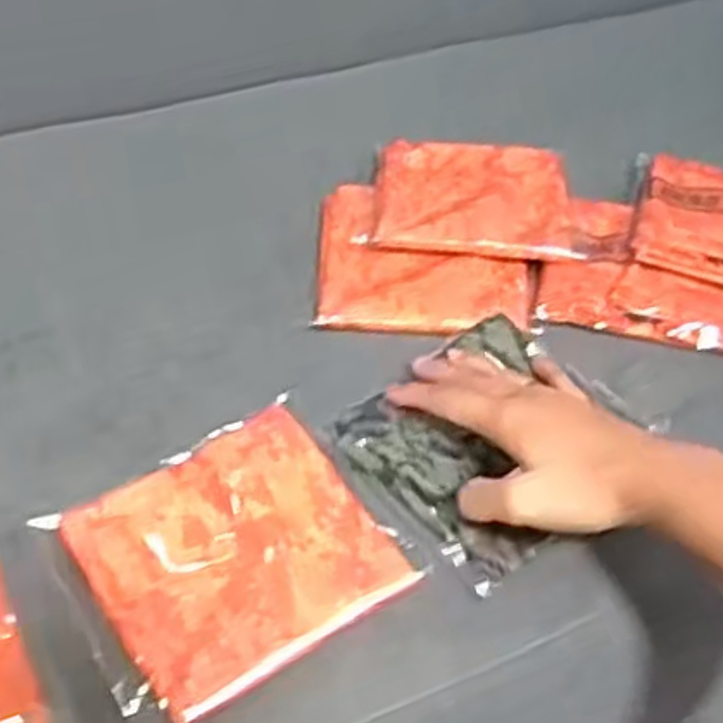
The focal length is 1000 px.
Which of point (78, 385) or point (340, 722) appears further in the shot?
point (78, 385)

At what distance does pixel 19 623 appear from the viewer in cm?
46.1

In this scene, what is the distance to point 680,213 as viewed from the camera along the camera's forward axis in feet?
2.062

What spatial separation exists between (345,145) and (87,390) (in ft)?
0.946

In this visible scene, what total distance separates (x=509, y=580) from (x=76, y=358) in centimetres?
27.8

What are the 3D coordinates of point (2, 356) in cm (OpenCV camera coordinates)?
(-20.1, -0.4, 59.0)

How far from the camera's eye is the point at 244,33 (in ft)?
2.368

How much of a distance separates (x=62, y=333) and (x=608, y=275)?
32.6 centimetres

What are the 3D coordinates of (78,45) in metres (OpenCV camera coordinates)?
(-0.201, -0.228, 0.733)

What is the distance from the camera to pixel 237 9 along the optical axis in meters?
0.720

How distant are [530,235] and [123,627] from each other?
31.7 centimetres

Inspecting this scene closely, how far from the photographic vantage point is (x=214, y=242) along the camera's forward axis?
2.115 feet

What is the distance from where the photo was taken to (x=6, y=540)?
48.8 centimetres

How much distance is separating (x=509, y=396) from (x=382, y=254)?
6.69 inches

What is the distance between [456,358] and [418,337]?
3.6cm

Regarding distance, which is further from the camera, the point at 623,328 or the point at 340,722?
the point at 623,328

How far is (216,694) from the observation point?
436 millimetres

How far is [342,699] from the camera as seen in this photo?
0.451 meters

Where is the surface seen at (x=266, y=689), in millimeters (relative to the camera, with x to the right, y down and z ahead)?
(-39, 139, 439)

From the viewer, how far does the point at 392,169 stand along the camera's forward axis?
66.0cm
